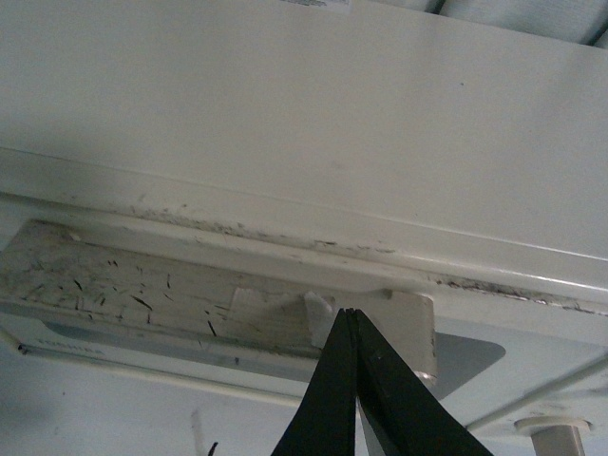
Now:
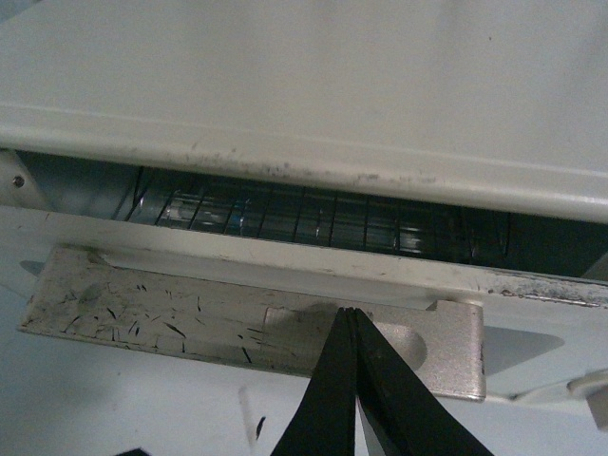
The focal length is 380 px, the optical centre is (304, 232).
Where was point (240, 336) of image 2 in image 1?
moved
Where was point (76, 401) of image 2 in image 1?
[13, 424]
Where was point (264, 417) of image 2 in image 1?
[217, 442]
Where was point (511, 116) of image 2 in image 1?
[475, 177]
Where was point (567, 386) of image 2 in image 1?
[515, 424]
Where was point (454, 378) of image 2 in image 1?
moved
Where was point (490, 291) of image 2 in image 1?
moved
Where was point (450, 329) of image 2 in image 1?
moved
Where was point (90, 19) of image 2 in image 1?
[42, 27]
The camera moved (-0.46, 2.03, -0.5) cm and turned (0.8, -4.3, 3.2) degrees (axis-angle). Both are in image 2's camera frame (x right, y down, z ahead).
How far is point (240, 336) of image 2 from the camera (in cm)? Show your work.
In image 1: it moved, so can't triangulate
Depth by eye: about 10.4 cm
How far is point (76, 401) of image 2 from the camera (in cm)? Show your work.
In image 1: (13, 424)
Lens distortion: small
Without the rotation = (13, 424) rotated by (-0.8, 4.3, -3.2) degrees = (65, 435)
Parallax in y = 435 - 401 = 34 px
Pixels from centre = 435 - 232 = 203 px
Depth = (focal length * move down - pixels from centre * move ahead) / parallax = (380 * 2.03 - 203 * (-0.5)) / 34 = (771.4 - (-101.5)) / 34 = 872.9 / 34 = 25.7 cm
